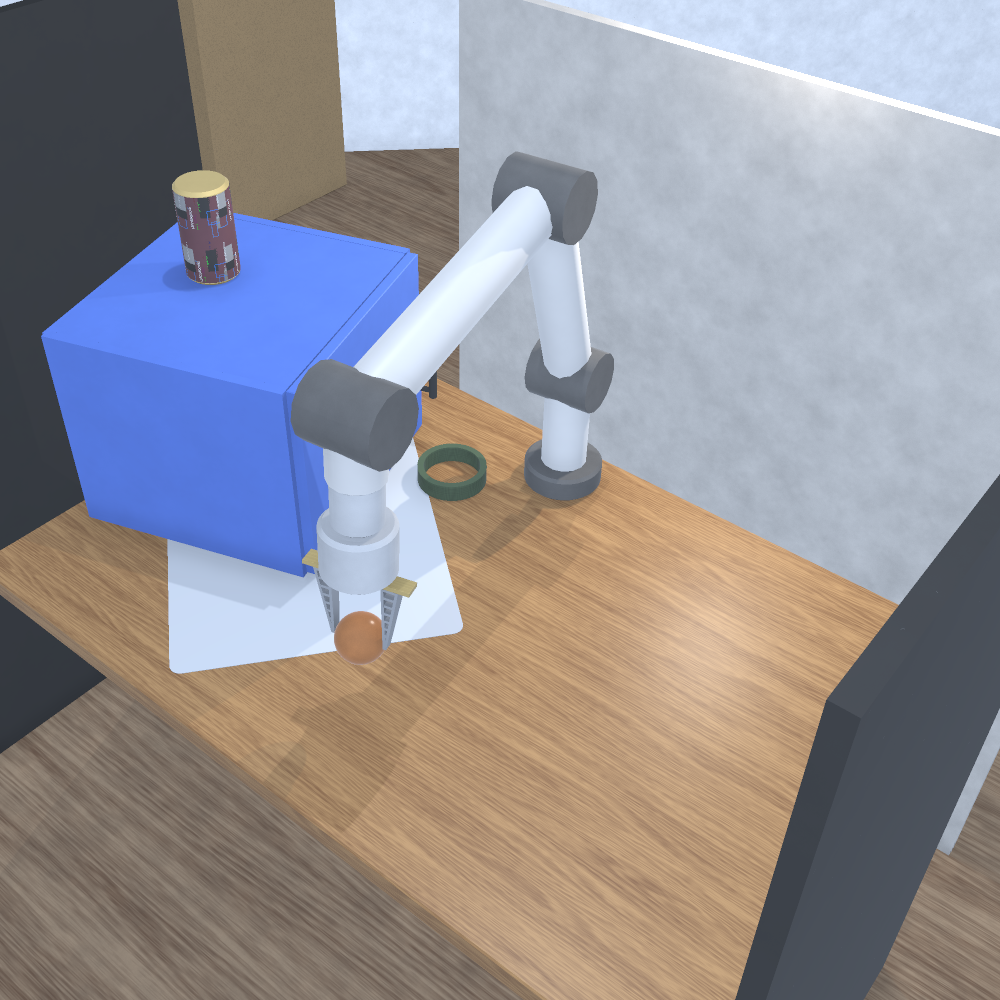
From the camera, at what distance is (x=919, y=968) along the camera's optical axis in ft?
6.10

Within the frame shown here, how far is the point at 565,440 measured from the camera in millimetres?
1552

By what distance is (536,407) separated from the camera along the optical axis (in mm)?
2101

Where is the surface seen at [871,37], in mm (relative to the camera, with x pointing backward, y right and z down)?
(-4008, 1241, -1545)

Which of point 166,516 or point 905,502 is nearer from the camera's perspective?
point 166,516

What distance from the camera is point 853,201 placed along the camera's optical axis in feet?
5.00

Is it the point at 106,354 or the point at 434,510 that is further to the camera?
the point at 434,510

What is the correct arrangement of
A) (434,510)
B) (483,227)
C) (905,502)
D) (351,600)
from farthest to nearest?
(905,502) → (434,510) → (351,600) → (483,227)

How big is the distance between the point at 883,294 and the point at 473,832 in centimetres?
87.5

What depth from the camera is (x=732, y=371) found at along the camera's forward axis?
5.855 feet

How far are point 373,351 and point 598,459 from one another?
564 millimetres

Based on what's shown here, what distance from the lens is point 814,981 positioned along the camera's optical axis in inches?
41.34

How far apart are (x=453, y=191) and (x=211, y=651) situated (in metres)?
2.72

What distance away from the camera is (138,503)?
1497mm

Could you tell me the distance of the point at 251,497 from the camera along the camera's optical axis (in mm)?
1415

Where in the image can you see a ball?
(359, 637)

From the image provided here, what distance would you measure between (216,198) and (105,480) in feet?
1.24

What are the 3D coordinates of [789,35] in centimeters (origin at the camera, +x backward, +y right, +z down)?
(-396.9, 95.7, -153.6)
